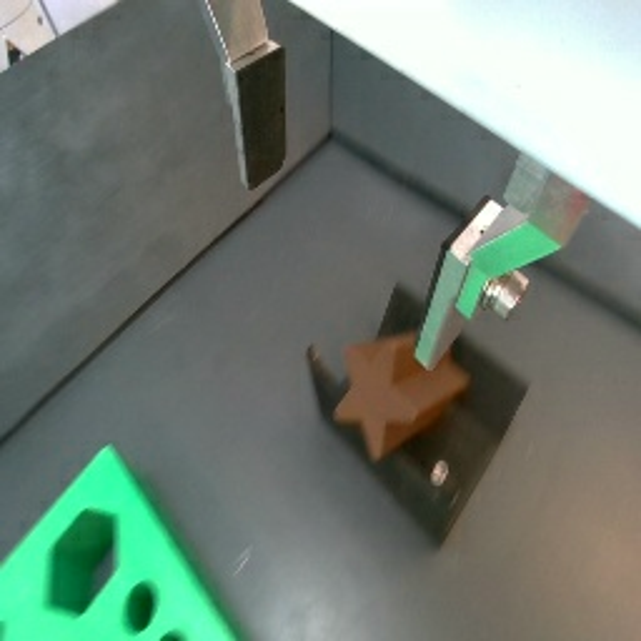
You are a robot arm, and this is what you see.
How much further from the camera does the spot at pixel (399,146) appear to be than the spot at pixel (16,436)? 78 millimeters
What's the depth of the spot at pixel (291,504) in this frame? 304 millimeters
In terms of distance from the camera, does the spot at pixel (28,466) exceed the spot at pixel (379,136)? No
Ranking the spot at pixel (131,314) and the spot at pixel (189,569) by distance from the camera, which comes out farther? The spot at pixel (131,314)
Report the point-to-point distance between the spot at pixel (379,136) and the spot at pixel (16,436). 449 millimeters
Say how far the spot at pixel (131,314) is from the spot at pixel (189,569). 235 millimeters
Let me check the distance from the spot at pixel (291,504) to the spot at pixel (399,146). 318 millimeters
